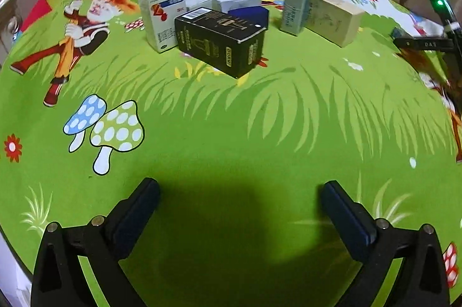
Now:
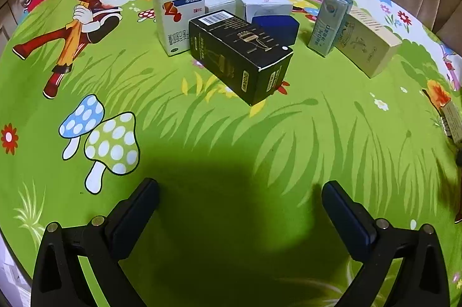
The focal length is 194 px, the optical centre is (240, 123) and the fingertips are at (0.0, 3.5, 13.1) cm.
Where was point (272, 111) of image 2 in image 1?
[256, 80]
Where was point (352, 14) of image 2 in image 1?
out of view
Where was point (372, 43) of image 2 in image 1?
[337, 16]
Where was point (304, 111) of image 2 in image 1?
[285, 77]
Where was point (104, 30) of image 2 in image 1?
[95, 43]
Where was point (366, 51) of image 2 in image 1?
[332, 24]
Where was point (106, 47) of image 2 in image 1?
[99, 56]
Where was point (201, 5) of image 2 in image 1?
[183, 5]
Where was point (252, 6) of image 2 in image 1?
[226, 2]
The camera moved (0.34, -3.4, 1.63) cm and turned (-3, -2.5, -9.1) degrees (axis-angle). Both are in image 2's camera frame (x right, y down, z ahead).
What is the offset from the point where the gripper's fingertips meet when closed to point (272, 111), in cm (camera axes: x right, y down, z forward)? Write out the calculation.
Match in image 1: (256, 80)
Lens distortion: small
Corrected for the turn = (256, 80) rotated by (3, 2.5, 9.1) degrees = (272, 73)
Disparity in y = 73 − 111 = -38 px
Pixels from centre = 73 − 123 = -50 px
Depth = (focal length × move down − pixels from centre × move ahead) ÷ disparity = (194 × (-3.4) − (-50) × 1.63) ÷ (-38) = (-659.6 − (-81.5)) ÷ (-38) = -578.1 ÷ (-38) = 15.2 cm
Right of the camera = (x − centre x) × depth ÷ focal length = (272 − 240) × 15.2 ÷ 194 = 2.5 cm
Down from the camera = (y − centre y) × depth ÷ focal length = (111 − 123) × 15.2 ÷ 194 = -0.9 cm
Offset = (right, down, depth) − fingertips = (2.5, -0.9, 15.2) − (0.0, 3.5, 13.1) = (2.5, -4.4, 2.1) cm
Would the fingertips close on that exact spot? no
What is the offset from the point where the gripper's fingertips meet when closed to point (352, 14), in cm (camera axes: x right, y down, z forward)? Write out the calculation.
Match in image 1: out of view, so can't triangulate
Depth by eye ≈ 16.7 cm
Right of the camera ≈ 12.7 cm
Down from the camera ≈ -12.4 cm
Offset = (right, down, depth) − fingertips = (12.7, -12.4, 16.7) − (0.0, 3.5, 13.1) = (12.7, -15.9, 3.6) cm
Would the fingertips close on that exact spot? no
